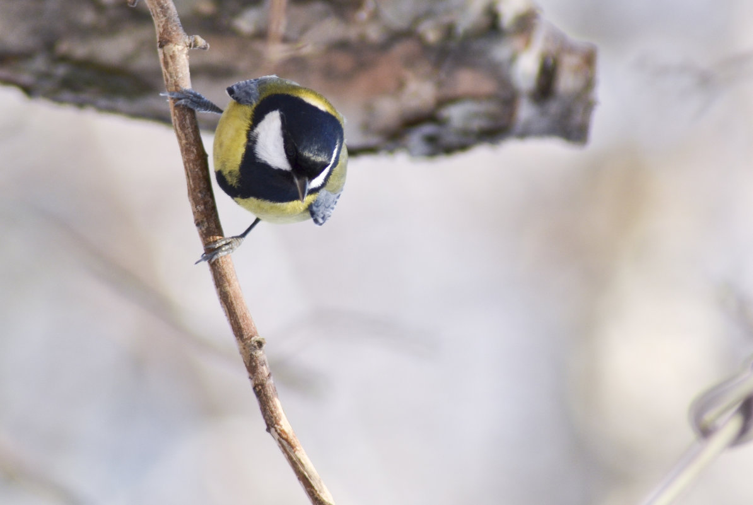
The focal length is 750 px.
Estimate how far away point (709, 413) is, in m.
0.270
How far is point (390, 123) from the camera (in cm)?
36.4
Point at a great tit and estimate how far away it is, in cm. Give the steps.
Position in the image: (274, 152)
Edges: (250, 80), (298, 220)
Size in the image = sqrt((298 - 250)^2 + (220 - 80)^2) = 148 px
Real size: about 6.0 cm
Depth = focal length * real size / size in the image = 750 * 6.0 / 148 = 30.4 cm
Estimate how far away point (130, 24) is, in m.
0.330
